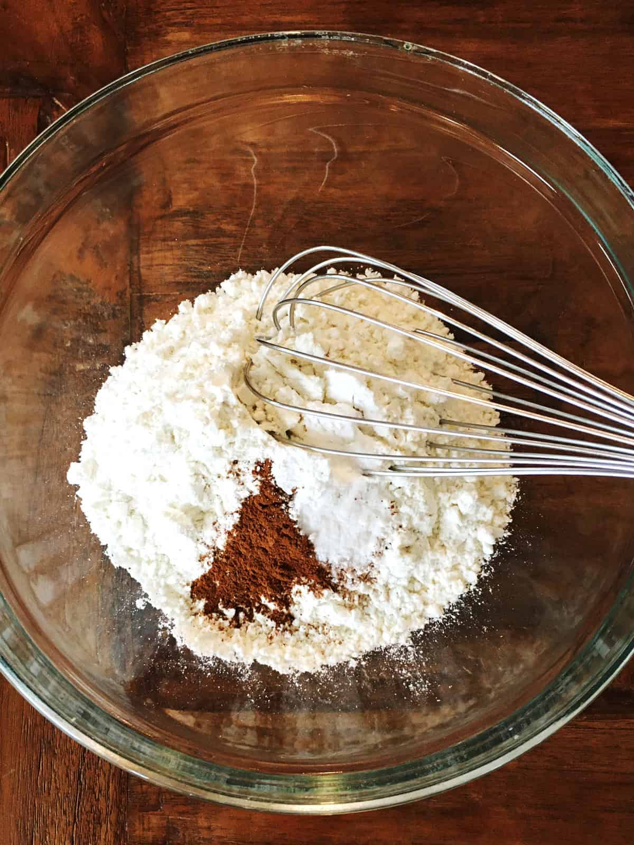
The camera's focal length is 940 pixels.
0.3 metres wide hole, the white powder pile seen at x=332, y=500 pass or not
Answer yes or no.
yes

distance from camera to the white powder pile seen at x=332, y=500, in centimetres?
31.2 centimetres

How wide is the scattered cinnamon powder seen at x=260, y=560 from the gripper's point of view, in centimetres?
4.9 centimetres

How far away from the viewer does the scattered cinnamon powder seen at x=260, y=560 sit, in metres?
0.322 metres

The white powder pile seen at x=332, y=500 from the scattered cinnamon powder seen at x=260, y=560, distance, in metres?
0.034 metres

